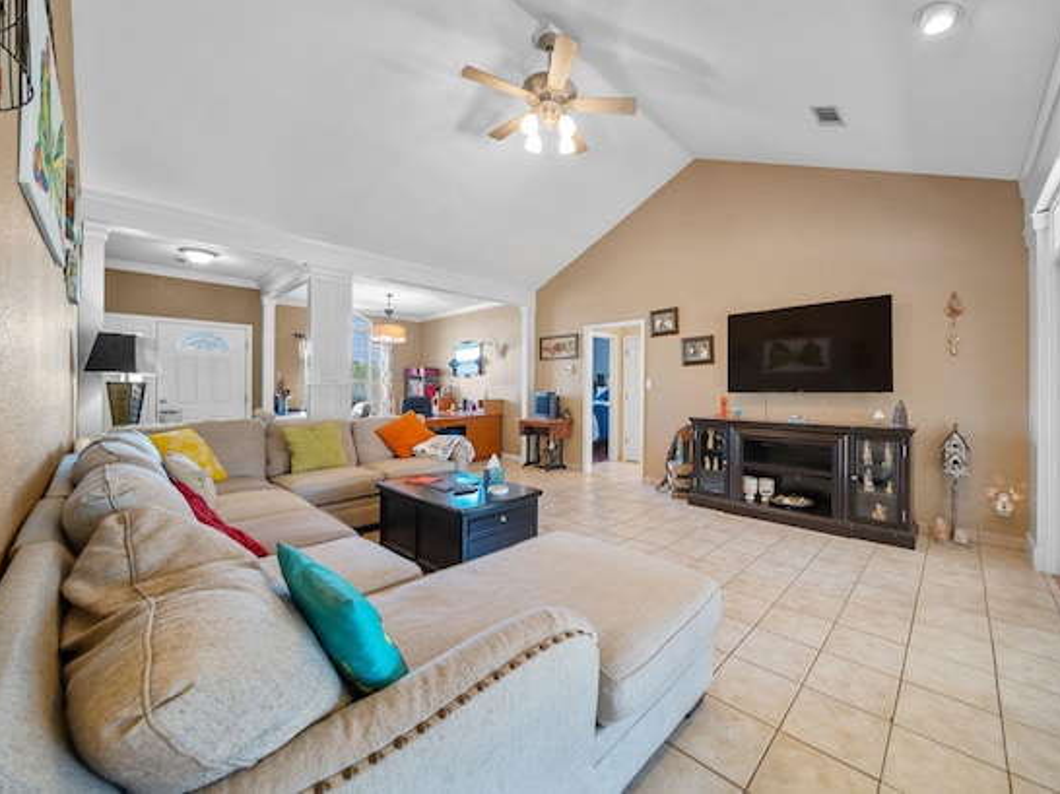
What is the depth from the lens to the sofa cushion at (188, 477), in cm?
230.9
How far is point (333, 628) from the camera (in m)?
0.84
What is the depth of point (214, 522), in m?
1.82
